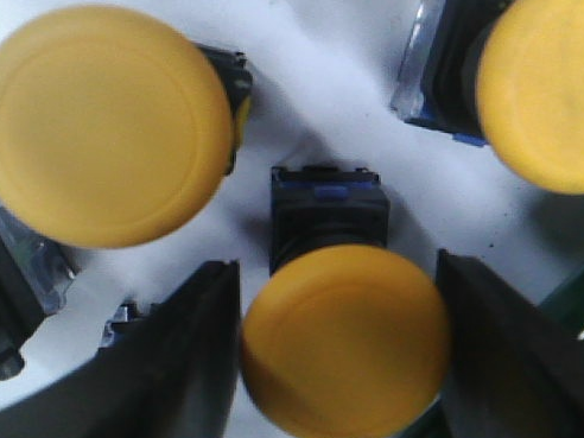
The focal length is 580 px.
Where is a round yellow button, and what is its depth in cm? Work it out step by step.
Position in the image: (348, 327)
Opposite edges: (243, 346), (450, 346)
Size in pixels = 450 - 243 = 207 px
Actual size ≈ 3.8 cm
Distance = focal length · actual size / size in pixels = 580 · 3.8 / 207 = 10.6 cm
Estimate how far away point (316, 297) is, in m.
0.102
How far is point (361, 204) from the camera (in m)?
0.141
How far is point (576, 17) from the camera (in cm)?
9.5
